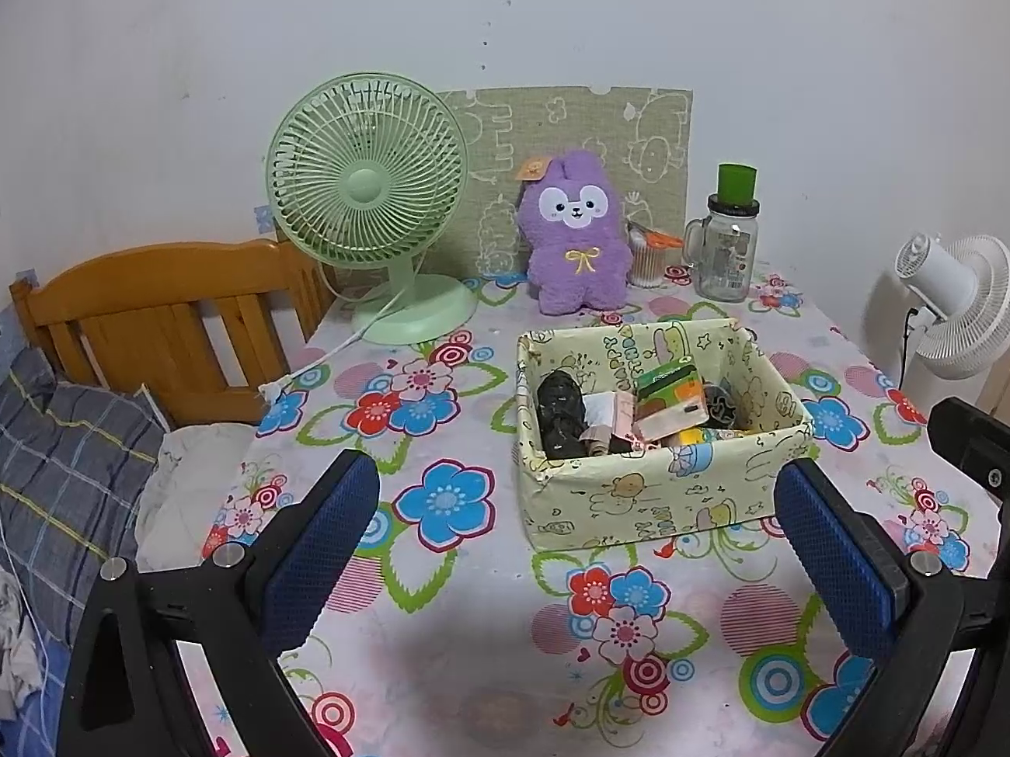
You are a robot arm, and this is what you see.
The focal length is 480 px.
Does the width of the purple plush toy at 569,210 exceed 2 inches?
yes
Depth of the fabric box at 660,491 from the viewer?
The fabric box at 660,491 sits about 11.1 inches away.
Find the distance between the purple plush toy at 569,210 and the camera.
Approximately 24.0 inches.
